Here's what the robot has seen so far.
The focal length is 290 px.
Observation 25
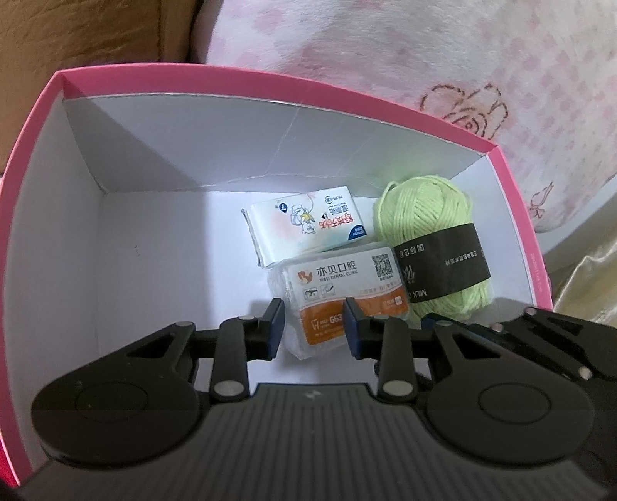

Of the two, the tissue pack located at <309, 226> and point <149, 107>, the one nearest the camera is point <149, 107>.
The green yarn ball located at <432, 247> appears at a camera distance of 17.4 cm.
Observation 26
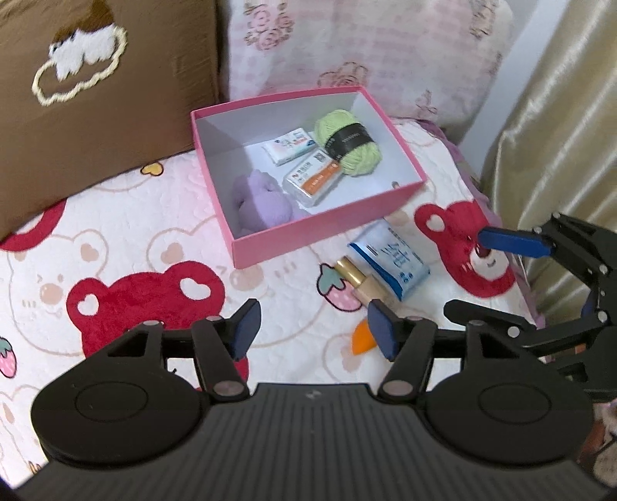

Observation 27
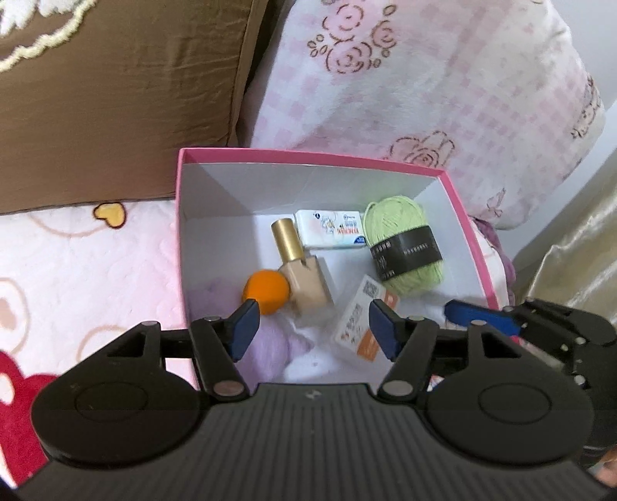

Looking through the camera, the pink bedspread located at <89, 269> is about 21.4 cm away.
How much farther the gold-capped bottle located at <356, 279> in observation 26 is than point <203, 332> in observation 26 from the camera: 31.5 cm.
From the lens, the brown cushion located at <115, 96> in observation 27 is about 15.4 cm away.
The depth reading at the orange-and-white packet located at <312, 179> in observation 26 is 43.0 cm.
